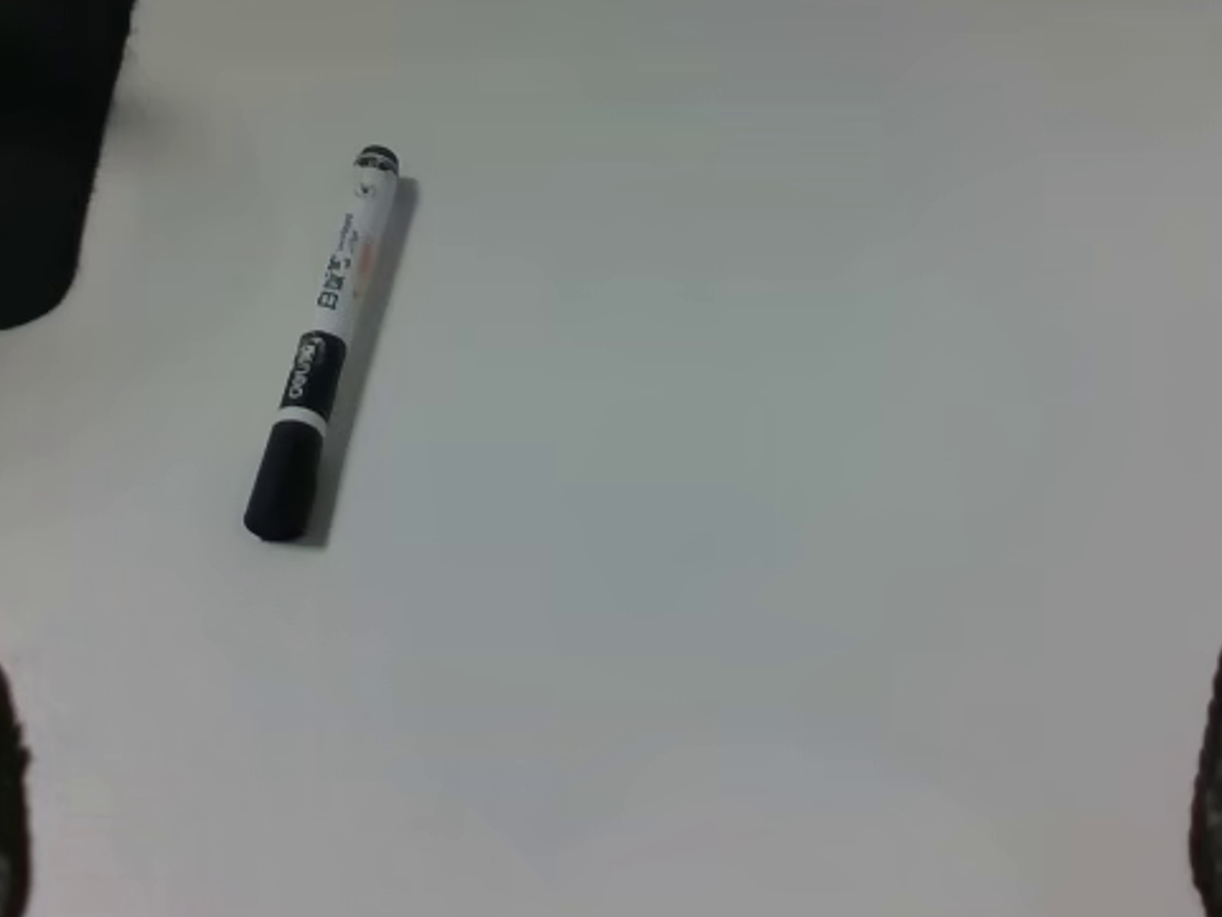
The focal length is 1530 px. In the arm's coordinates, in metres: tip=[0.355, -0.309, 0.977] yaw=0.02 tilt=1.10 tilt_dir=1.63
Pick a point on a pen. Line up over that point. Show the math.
Pen: pixel (326, 344)
Going straight down, the gripper lands: below the picture
Error right in the picture ≈ -0.085 m
Error up in the picture ≈ 0.241 m
Picture right, in the arm's axes = (cos(yaw), sin(yaw)) = (cos(0.02), sin(0.02)) = (1.000, 0.020)
Picture up, in the arm's axes = (-sin(yaw), cos(yaw)) = (-0.020, 1.000)
Move = error right × picture right + error up × picture up = -0.085 × (1.000, 0.020) + 0.241 × (-0.020, 1.000) = (-0.090, 0.239) m
Goal = tip + move = (0.355, -0.309) + (-0.090, 0.239) = (0.265, -0.070) m
Length of the move = √((-0.090)² + 0.239²) = 0.255 m
Already lined up (within 0.02 m)? 0.255 ≥ 0.02, so no
